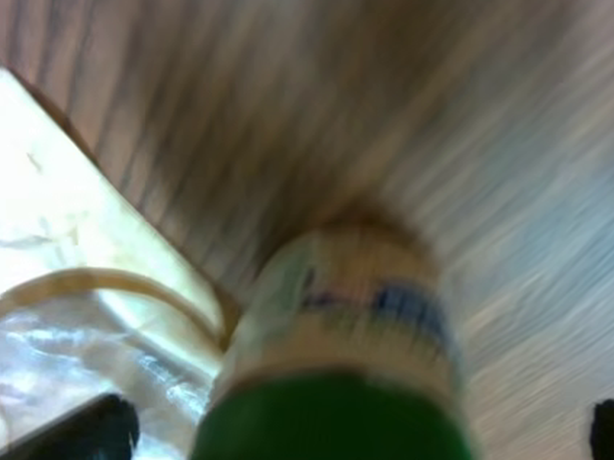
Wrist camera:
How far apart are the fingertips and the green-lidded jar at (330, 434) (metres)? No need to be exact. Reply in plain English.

Straight-line range from the fingertips to the green-lidded jar at (330, 434): 0.02 metres.

